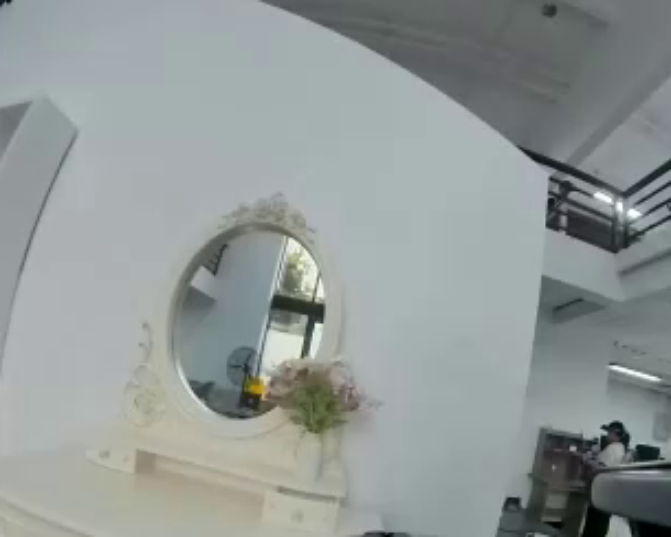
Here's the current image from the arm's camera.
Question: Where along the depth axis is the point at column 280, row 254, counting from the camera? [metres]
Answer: About 1.043 metres.

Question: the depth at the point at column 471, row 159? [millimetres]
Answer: About 1187 millimetres.

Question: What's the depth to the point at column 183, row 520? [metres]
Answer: About 0.516 metres.

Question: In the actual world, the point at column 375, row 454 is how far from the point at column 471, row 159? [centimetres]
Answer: About 106.7 centimetres.

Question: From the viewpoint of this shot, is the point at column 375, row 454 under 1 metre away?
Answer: Yes.

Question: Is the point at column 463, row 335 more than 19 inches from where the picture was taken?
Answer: Yes.

